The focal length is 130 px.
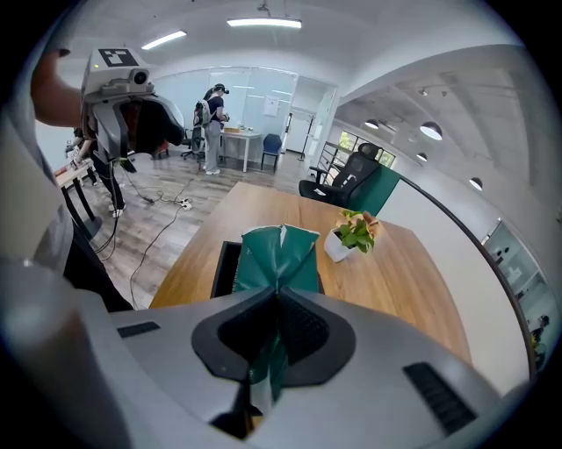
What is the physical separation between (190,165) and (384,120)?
6.958m

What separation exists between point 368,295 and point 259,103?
3.954 meters

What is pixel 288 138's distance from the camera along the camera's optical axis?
478.4 centimetres

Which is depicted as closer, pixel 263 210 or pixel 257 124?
pixel 263 210

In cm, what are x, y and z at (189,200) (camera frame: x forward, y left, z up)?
(159.9, 127.8, 30.1)

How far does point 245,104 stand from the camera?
2.594 meters

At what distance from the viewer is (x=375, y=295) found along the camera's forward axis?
26.6cm

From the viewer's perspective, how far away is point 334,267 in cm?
31.4

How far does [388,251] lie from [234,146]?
4002 millimetres

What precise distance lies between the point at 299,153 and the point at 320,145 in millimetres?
2049

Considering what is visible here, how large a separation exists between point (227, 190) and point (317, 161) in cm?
271.5

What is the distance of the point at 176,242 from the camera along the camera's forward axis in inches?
42.21

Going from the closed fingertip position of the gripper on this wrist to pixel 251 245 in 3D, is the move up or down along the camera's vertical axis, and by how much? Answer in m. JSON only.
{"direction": "up", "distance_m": 0.031}

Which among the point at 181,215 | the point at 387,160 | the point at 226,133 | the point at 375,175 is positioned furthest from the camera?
the point at 387,160

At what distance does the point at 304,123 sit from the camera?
4359 mm

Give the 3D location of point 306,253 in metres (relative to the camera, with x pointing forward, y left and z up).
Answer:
(0.119, -0.022, -0.029)

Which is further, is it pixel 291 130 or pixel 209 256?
pixel 291 130

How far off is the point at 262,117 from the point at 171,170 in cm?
245.8

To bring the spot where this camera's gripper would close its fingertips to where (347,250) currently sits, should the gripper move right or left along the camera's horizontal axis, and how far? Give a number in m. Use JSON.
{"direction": "right", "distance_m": 0.154}

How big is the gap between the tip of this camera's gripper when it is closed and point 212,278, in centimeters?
18.4

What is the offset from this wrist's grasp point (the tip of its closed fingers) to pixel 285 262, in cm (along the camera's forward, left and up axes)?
(0.4, -1.0, 1.8)

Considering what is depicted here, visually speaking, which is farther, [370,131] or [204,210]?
[370,131]

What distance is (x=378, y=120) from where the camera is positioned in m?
3.857

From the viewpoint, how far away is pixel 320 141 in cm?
315.8

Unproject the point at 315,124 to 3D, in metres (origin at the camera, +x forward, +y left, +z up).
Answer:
(3.905, -1.178, 3.415)

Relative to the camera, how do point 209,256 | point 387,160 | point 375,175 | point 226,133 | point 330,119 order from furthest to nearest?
point 387,160
point 330,119
point 226,133
point 375,175
point 209,256

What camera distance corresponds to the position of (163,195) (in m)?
1.560
